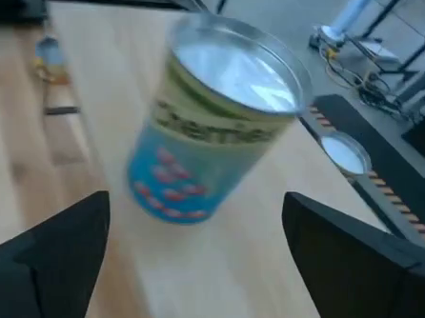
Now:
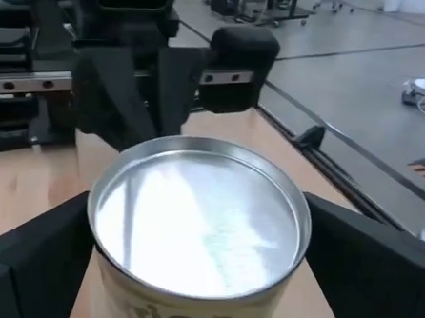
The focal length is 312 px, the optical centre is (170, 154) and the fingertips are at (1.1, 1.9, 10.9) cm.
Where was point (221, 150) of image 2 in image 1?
[257, 38]
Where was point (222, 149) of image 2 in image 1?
[258, 38]
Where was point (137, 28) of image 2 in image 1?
out of view
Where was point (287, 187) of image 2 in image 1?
[298, 71]
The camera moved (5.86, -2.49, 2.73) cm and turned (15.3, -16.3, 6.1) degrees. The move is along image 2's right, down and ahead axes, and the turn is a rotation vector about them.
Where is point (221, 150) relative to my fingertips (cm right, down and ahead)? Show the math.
Same point in image 1: (257, 38)
Lens distortion: small
With the camera's turn undone = (257, 38) rotated by (-15.3, 16.3, -6.1) degrees = (344, 105)
Parallax in x = 344 - 221 = 123 px
Pixels from centre = 344 - 170 = 174 px
Depth = (focal length · move right - pixels from centre · move ahead) / parallax = (312 · 5.86 - 174 · 2.73) / 123 = (1828.32 - 475.02) / 123 = 1353.3 / 123 = 11.0 cm
Right of the camera = (x - centre x) · depth / focal length = (221 - 170) · 11.0 / 312 = 1.8 cm
Down from the camera = (y - centre y) · depth / focal length = (150 - 154) · 11.0 / 312 = -0.1 cm
From the fingertips = (right, down, depth) - fingertips = (1.8, -0.1, 11.0) - (1.1, 1.9, 10.9) = (0.7, -2.0, 0.1) cm
Between the fingers? maybe
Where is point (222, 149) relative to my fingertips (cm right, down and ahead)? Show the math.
Same point in image 1: (258, 38)
Lens distortion: small
With the camera's turn undone = (258, 38) rotated by (-15.3, 16.3, -6.1) degrees = (345, 104)
Parallax in x = 345 - 222 = 123 px
Pixels from centre = 345 - 170 = 175 px
Depth = (focal length · move right - pixels from centre · move ahead) / parallax = (312 · 5.86 - 175 · 2.73) / 123 = (1828.32 - 477.75) / 123 = 1350.57 / 123 = 11.0 cm
Right of the camera = (x - centre x) · depth / focal length = (222 - 170) · 11.0 / 312 = 1.8 cm
Down from the camera = (y - centre y) · depth / focal length = (149 - 154) · 11.0 / 312 = -0.2 cm
From the fingertips = (right, down, depth) - fingertips = (1.8, -0.2, 11.0) - (1.1, 1.9, 10.9) = (0.7, -2.1, 0.1) cm
Between the fingers? no
